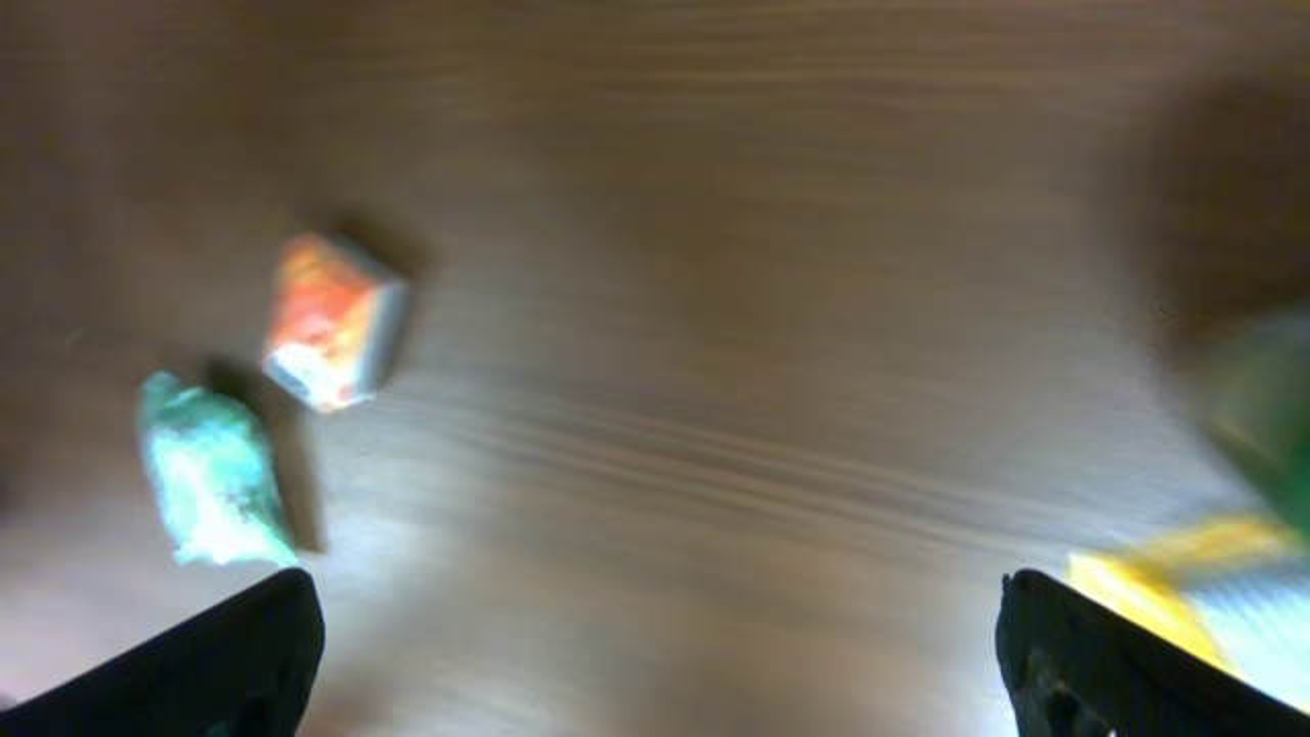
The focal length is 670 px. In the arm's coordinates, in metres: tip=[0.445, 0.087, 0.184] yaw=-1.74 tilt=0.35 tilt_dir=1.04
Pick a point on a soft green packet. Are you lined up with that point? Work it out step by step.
Soft green packet: at (207, 451)
Spot straight below the gripper: (805, 317)
Gap right in the picture: about -0.323 m
Gap up in the picture: about -0.099 m
Picture right, in the arm's axes = (cos(yaw), sin(yaw)) = (cos(-1.74), sin(-1.74)) = (-0.168, -0.986)
Picture up, in the arm's axes = (-sin(yaw), cos(yaw)) = (0.986, -0.168)
Move = gap right * picture right + gap up * picture up = -0.323 * (-0.168, -0.986) + (-0.099) * (0.986, -0.168) = (-0.043, 0.335) m
Goal = tip + move = (0.445, 0.087) + (-0.043, 0.335) = (0.402, 0.422) m
Distance to move = sqrt((-0.043)^2 + 0.335^2) = 0.338 m
Lined up (within 0.02 m)? 0.338 >= 0.02, so no
